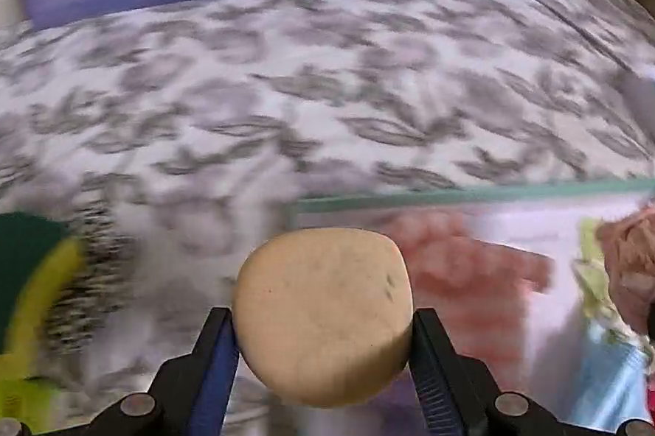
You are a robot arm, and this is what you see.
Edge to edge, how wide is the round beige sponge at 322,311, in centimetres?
4.4 centimetres
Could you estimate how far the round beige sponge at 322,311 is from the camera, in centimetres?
10.8 centimetres
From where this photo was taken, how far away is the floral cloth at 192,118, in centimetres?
33.2 centimetres
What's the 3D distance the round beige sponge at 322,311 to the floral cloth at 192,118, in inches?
10.3 inches
